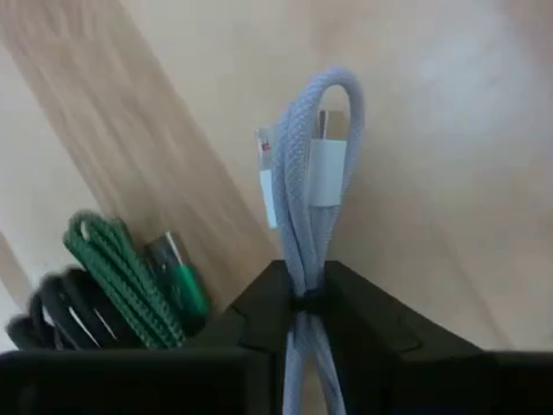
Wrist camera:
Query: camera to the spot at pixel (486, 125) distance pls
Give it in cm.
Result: 10.2 centimeters
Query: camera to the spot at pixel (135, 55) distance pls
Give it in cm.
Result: 12.5 centimeters
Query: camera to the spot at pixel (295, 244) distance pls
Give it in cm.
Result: 9.6 centimeters
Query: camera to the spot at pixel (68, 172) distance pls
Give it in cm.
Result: 13.4 centimeters
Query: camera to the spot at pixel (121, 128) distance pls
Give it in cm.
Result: 12.8 centimeters
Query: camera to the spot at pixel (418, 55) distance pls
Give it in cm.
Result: 10.5 centimeters
